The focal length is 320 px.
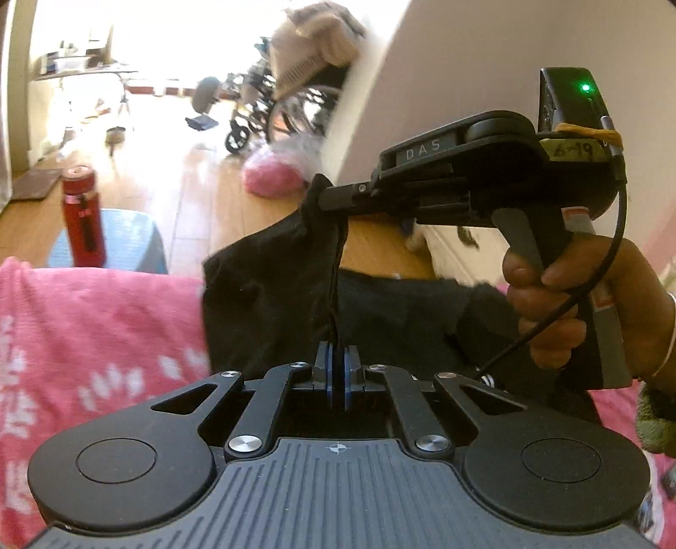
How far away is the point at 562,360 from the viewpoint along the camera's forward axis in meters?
0.127

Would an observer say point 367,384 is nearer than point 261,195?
Yes

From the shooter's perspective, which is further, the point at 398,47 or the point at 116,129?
the point at 116,129

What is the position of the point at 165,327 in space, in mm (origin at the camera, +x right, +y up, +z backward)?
(-135, -38, -219)

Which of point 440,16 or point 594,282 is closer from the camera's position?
point 594,282

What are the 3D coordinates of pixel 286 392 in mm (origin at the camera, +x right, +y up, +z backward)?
(-15, -32, -84)

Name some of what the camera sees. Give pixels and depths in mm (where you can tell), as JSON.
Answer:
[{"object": "red bottle", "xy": [83, 218], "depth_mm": 404}, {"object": "pink blanket", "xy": [97, 321], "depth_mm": 196}, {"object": "black garment", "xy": [271, 292]}, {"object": "wheelchair", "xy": [271, 114], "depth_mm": 1373}]

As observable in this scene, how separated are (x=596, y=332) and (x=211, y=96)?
69.49 inches

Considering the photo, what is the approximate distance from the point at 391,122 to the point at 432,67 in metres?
0.283

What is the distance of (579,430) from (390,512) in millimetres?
50

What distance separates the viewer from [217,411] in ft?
0.238

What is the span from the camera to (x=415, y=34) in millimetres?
863

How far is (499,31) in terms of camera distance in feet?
2.813

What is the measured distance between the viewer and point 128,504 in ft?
0.116

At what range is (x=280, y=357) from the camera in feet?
0.735

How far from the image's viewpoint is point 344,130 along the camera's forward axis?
1197 millimetres

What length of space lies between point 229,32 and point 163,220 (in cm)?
194.5

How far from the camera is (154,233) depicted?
0.629 meters
